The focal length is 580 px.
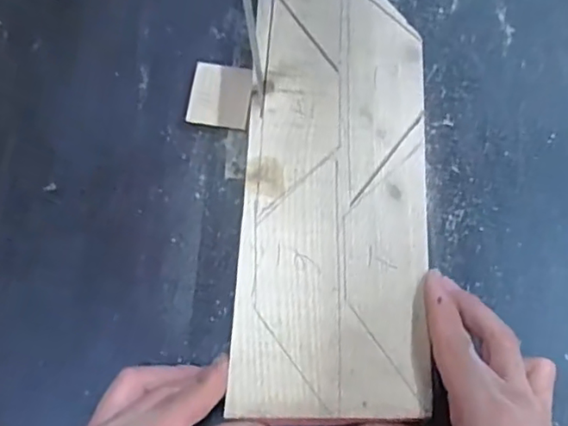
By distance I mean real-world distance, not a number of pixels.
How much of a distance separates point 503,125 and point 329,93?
13.0 cm

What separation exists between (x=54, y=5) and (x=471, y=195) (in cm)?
34.4

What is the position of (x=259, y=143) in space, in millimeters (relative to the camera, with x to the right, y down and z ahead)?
(-13, -41, 371)

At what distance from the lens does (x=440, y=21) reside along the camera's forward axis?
45.4 centimetres

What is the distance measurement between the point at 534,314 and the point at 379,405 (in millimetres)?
128

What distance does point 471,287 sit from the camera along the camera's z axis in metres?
0.363

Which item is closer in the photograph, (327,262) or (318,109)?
(327,262)

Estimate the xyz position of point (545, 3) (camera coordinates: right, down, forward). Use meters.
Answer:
(0.202, -0.159, 0.457)

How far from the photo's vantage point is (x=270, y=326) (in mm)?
321

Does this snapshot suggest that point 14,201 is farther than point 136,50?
No

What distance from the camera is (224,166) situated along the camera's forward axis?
0.413 m

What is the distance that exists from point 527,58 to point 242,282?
27.5cm

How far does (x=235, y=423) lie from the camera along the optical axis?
303 mm

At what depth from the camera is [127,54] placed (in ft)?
1.498

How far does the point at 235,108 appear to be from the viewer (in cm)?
42.6

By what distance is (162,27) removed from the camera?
0.466 m

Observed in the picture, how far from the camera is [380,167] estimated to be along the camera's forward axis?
35.9 cm

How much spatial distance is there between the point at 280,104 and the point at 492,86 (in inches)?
6.36

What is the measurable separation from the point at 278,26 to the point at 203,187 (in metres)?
0.118

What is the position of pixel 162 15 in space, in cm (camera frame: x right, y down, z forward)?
(-8.9, -14.6, 47.1)

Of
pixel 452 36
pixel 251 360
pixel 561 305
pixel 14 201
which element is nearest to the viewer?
pixel 251 360

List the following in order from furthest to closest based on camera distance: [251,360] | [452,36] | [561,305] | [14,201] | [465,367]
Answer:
1. [452,36]
2. [14,201]
3. [561,305]
4. [251,360]
5. [465,367]

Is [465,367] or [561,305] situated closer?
[465,367]
